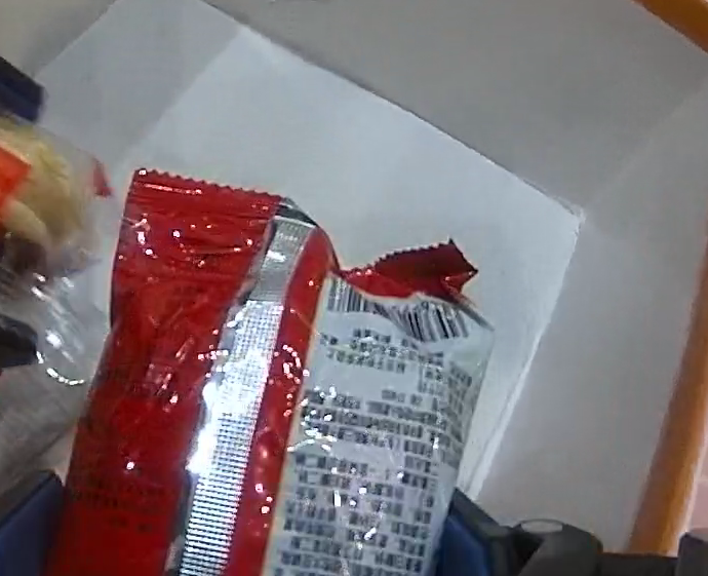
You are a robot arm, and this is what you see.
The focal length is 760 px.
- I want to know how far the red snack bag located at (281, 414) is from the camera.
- Close to 138 mm.
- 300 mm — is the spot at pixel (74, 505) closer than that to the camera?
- Yes.
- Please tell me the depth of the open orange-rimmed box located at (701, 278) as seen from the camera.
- Roughly 179 mm from the viewpoint.
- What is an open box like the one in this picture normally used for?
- It is normally used for holding or storing things.
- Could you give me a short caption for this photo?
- A shiny red and white packet is held over an open white box with an orange rim.
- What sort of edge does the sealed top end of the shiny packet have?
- A jagged, zigzag edge
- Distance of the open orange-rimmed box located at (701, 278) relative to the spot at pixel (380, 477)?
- Approximately 99 mm.
